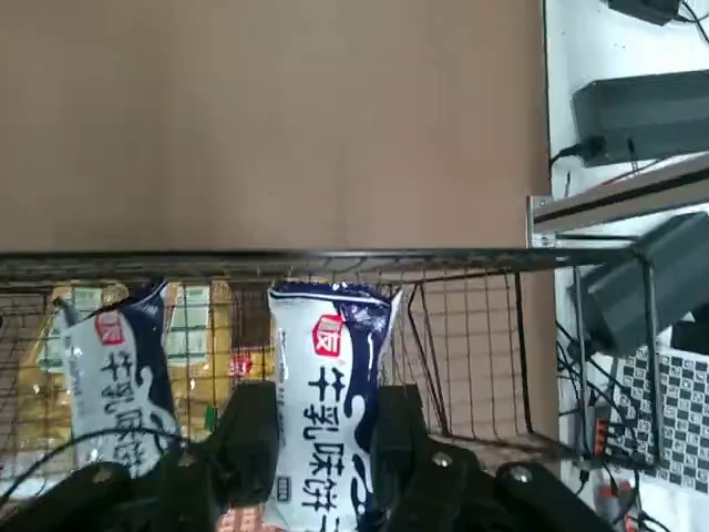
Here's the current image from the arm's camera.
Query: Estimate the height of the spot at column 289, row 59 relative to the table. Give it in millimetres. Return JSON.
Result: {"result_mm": 0}
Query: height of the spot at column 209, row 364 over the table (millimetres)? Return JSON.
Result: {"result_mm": 211}
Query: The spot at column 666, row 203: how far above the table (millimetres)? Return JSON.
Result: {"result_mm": 225}
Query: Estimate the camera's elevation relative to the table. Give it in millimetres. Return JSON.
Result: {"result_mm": 580}
